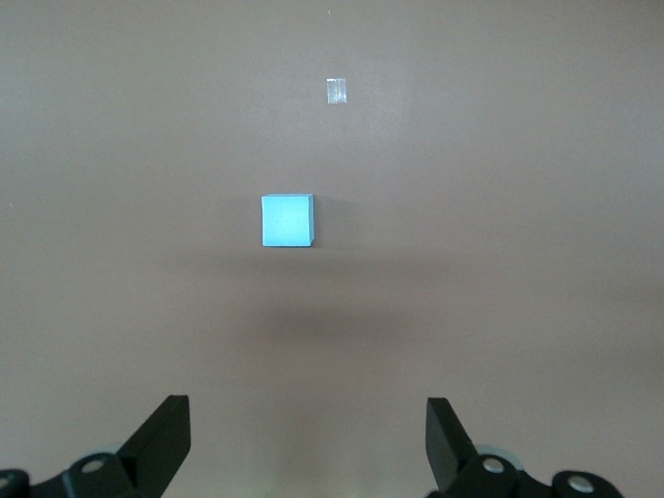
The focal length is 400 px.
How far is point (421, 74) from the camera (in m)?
0.513
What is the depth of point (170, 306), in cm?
58.9
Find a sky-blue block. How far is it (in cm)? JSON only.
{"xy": [286, 212], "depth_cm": 49.5}
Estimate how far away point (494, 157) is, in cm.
53.3
